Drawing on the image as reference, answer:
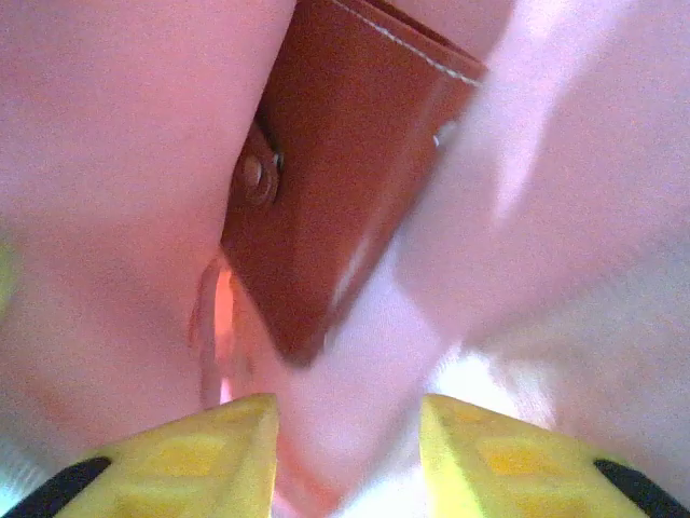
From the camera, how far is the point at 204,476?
0.199 ft

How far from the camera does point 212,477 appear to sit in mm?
60

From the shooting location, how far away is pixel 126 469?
0.061 meters

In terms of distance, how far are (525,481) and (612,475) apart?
13 millimetres

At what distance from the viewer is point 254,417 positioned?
7.8 cm

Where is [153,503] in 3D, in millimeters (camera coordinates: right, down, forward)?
(-28, 35, 59)

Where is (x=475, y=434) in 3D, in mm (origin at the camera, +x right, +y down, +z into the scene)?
(22, 31, 72)

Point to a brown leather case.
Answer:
(345, 162)

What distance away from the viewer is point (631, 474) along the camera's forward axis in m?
0.060

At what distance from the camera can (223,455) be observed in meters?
0.066

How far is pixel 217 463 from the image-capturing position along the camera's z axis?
2.51 inches

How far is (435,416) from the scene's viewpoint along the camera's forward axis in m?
0.081
